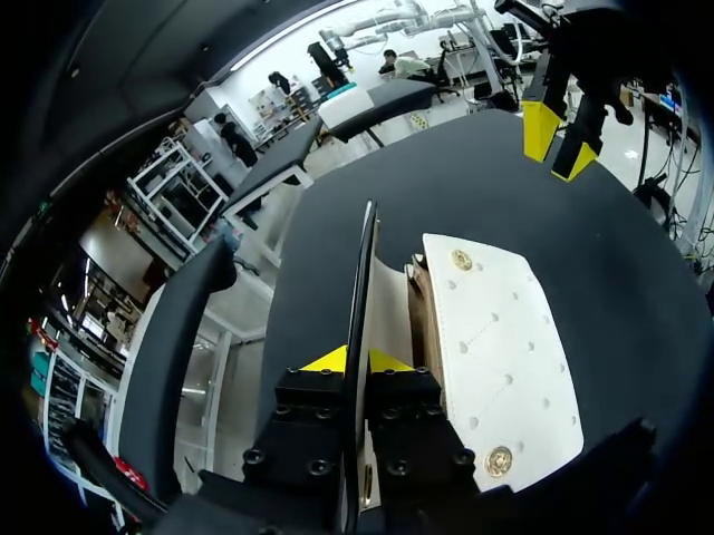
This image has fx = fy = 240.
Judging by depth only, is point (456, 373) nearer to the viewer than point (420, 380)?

nope

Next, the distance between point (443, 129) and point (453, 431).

28.2 inches

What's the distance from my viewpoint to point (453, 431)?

2.2 inches

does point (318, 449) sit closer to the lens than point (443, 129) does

yep

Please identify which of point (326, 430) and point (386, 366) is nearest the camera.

point (326, 430)

